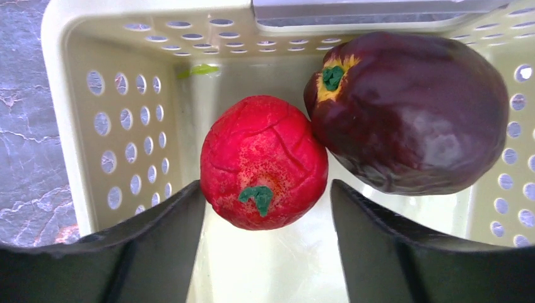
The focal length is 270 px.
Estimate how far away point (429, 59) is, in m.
0.092
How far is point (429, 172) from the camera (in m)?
0.093
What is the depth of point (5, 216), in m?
0.186
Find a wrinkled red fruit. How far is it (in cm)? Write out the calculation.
Pixel: (264, 165)
Opposite edges: (223, 113), (299, 218)
Size in pixels = √((299 − 223)² + (218 − 113)²) = 130 px
True size ≈ 5.5 cm
Depth = focal length × true size ÷ size in pixels = 270 × 5.5 ÷ 130 = 11.4 cm
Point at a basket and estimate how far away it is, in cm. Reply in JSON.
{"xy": [138, 108], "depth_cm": 12.4}
